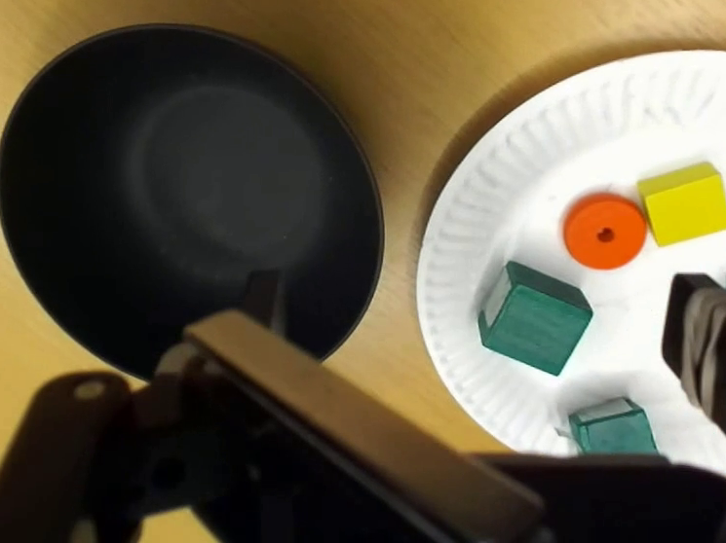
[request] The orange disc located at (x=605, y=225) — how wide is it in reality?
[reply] roughly 3.8 cm
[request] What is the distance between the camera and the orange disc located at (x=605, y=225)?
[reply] roughly 33.5 cm
